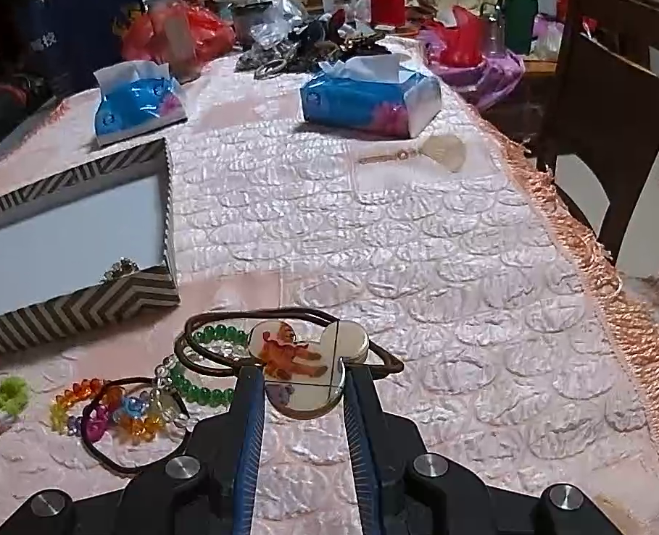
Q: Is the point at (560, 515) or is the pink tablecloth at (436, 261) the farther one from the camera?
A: The pink tablecloth at (436, 261) is farther.
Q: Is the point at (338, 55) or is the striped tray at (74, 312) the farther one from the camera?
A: The point at (338, 55) is farther.
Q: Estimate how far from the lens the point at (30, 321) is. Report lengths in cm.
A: It's 25.8 centimeters away.
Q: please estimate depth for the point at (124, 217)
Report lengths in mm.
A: That's 389 millimeters.
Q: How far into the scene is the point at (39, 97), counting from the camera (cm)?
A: Close to 101.5 centimeters.
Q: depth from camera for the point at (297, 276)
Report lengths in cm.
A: 30.4 centimeters.
